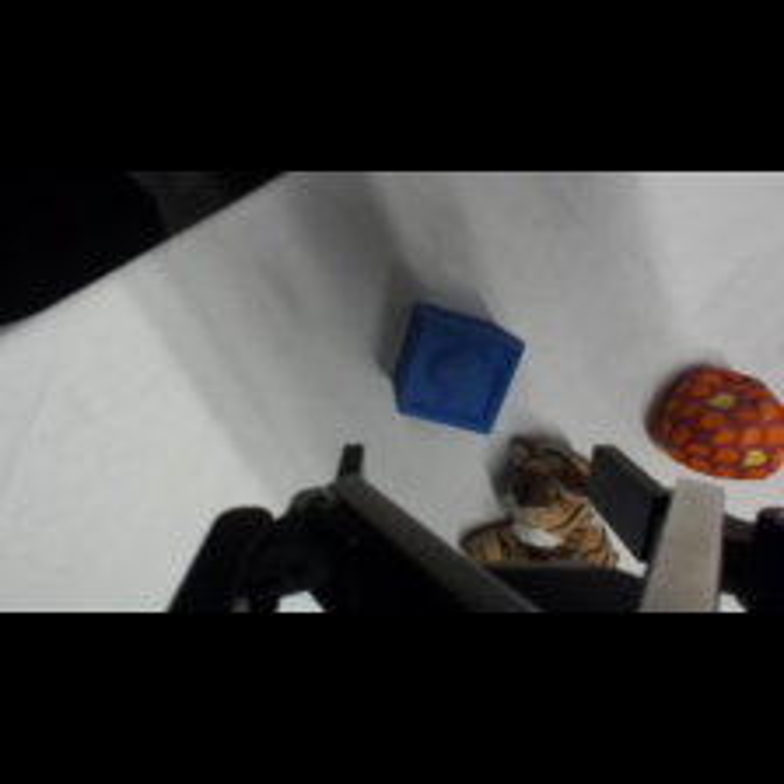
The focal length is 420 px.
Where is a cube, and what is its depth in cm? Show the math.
Position in the image: (456, 365)
Endpoints: (441, 421), (471, 316)
Apparent span = sqrt((471 - 441)^2 + (421 - 316)^2) = 109 px
True span: about 6.0 cm
Distance = focal length * true span / apparent span = 420 * 6.0 / 109 = 23.1 cm
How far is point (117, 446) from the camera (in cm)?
28.7
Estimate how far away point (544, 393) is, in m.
0.290
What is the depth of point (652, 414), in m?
0.298
